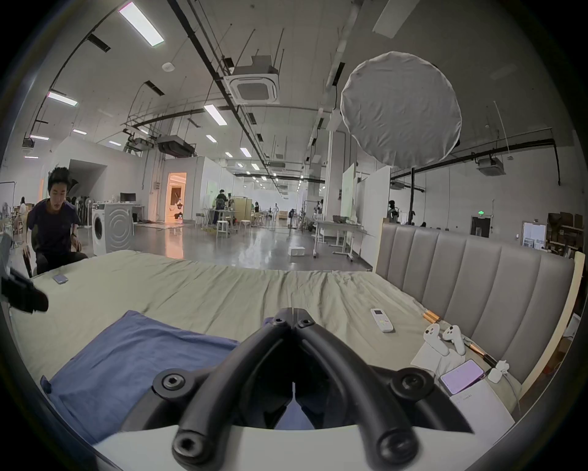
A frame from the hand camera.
extra depth of pixel (x=266, y=250) over pixel (x=380, y=171) = 1.07m
camera distance difference pixel (x=352, y=211) vs pixel (x=344, y=97) = 2.85m
pixel (x=393, y=160) depth from viewpoint = 1.05m
pixel (x=357, y=261) camera distance = 3.37m
pixel (x=352, y=211)–pixel (x=393, y=160) distance = 2.78m
